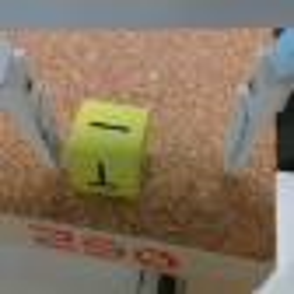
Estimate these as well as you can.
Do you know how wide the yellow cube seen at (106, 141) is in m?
0.033m
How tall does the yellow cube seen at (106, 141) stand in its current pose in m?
0.035m
